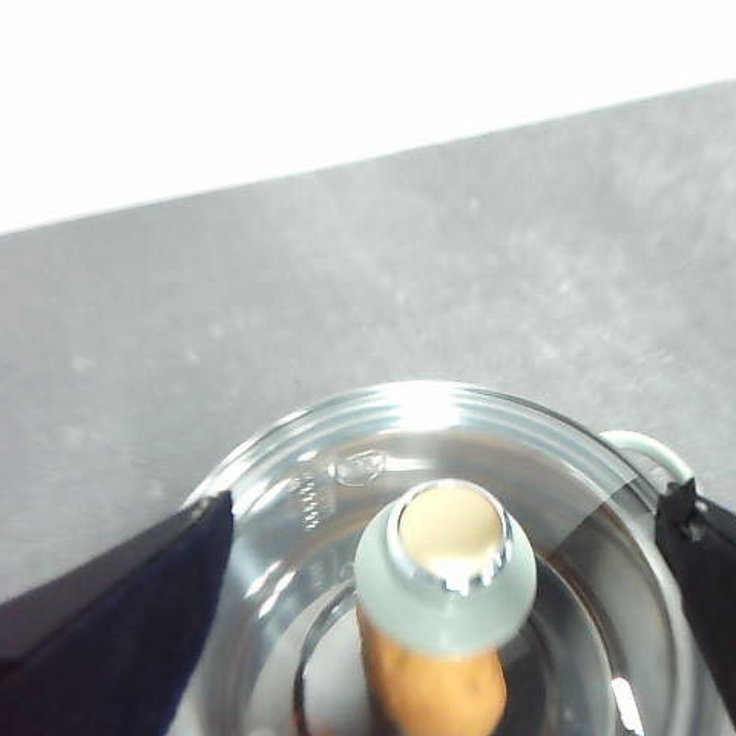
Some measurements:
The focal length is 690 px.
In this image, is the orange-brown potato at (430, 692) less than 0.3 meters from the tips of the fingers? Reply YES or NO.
YES
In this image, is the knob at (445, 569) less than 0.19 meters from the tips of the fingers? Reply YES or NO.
YES
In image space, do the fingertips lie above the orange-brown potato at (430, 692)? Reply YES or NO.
YES
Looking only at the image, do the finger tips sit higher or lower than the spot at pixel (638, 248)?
lower
